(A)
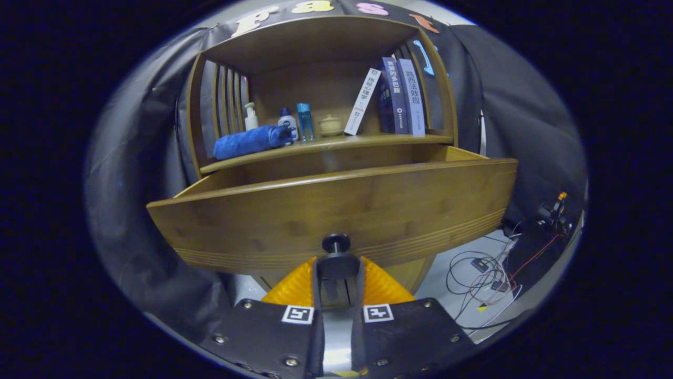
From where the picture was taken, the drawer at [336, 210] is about 15 cm away.
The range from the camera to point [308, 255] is 17 cm.
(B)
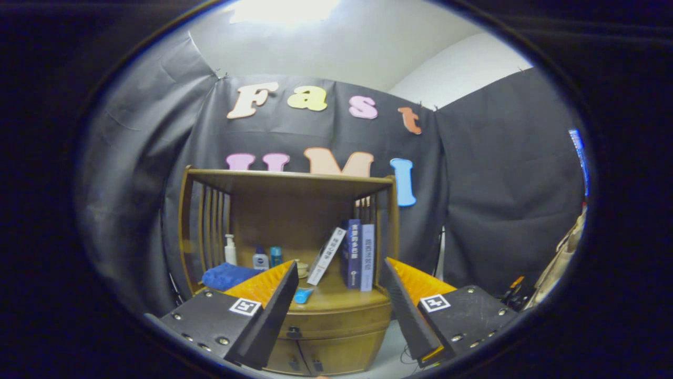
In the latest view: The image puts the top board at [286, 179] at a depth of 40 cm.
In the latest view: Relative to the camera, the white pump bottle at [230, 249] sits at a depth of 50 cm.
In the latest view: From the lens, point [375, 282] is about 46 cm away.
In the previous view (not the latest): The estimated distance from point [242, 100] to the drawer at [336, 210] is 58 cm.
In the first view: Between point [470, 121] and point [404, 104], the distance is 65 cm.
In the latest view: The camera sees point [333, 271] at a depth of 66 cm.
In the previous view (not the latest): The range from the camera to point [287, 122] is 49 cm.
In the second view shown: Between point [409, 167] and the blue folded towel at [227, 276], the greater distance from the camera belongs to point [409, 167].
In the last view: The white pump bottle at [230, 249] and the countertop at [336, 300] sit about 41 cm from each other.
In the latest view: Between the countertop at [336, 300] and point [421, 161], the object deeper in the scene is point [421, 161].
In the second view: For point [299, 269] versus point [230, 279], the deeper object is point [299, 269].
